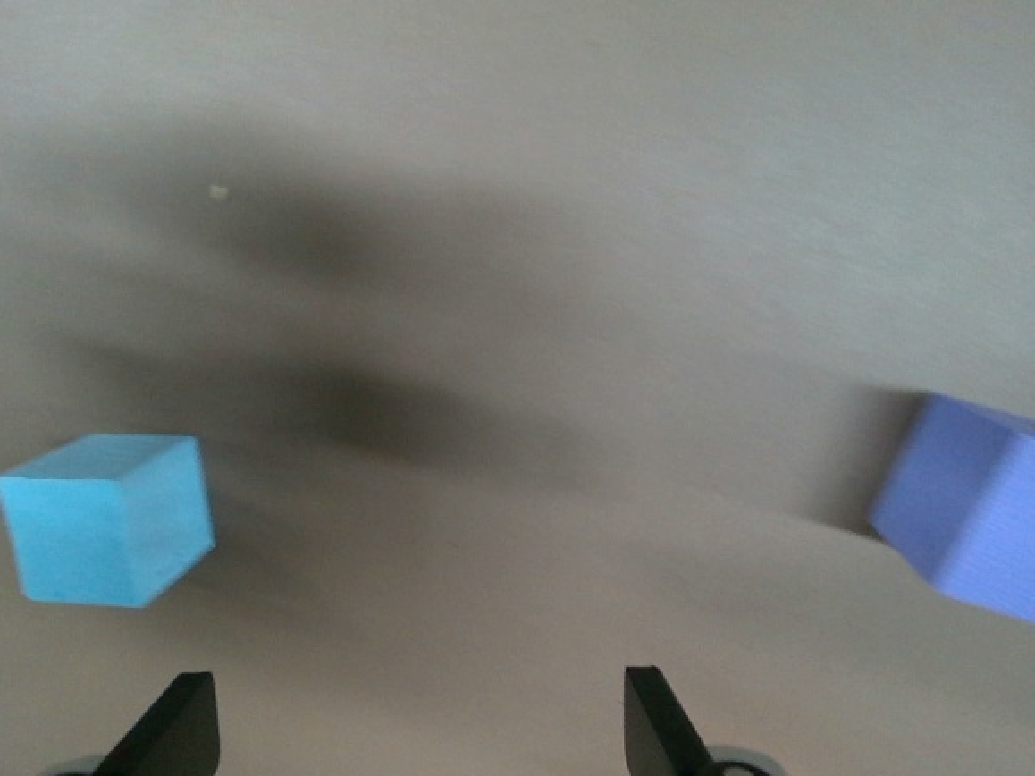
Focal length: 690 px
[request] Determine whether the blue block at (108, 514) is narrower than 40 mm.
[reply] nope
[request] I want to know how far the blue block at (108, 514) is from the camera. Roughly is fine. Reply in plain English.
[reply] Its depth is about 270 mm.
